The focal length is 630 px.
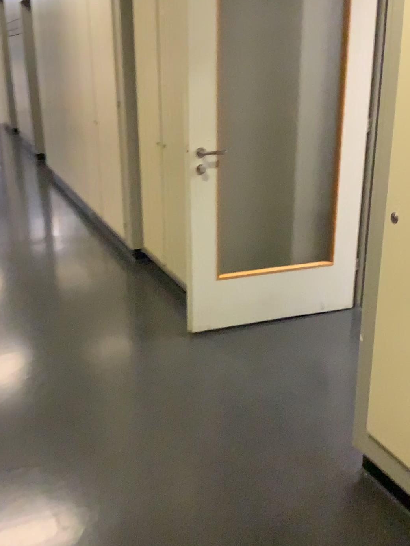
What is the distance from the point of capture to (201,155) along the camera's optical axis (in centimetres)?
309

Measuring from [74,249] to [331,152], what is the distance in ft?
7.74

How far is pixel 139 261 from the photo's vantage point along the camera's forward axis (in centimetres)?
447

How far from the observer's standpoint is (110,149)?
179 inches

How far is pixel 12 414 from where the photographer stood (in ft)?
8.78

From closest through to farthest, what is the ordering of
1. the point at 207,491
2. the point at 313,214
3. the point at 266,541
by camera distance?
the point at 266,541, the point at 207,491, the point at 313,214

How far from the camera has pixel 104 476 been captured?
228cm

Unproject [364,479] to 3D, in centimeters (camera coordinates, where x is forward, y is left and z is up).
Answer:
(225, -57, -74)

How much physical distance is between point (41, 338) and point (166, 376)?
839mm

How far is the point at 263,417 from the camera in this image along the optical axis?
8.67ft

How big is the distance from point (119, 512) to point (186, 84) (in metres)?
1.94

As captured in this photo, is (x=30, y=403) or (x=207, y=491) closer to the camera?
(x=207, y=491)

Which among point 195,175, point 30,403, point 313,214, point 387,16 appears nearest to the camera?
point 387,16

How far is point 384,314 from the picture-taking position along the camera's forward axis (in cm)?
200

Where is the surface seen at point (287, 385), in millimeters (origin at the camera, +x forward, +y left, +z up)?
(2908, -381, -520)

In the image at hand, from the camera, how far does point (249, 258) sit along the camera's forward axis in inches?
147

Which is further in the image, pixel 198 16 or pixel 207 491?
pixel 198 16

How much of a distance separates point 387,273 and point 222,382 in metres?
1.19

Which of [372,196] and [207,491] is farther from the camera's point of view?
[207,491]

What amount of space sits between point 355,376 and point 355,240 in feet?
4.36

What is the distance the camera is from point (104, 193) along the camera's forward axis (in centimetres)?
485

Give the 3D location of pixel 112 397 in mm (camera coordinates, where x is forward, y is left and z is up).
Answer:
(2808, 413, -557)

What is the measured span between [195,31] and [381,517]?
2193 mm
